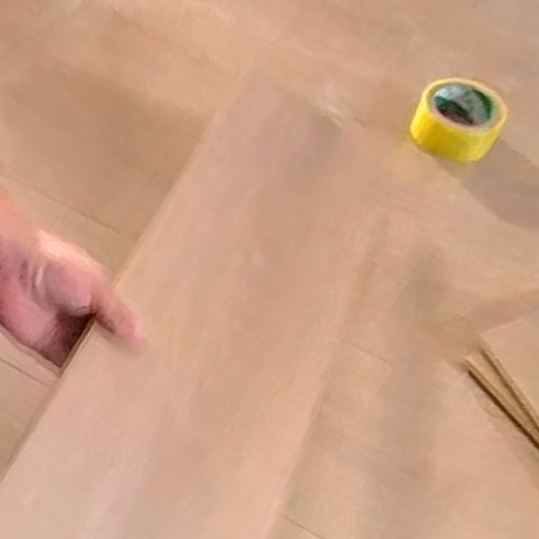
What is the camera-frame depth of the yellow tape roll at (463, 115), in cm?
91.1
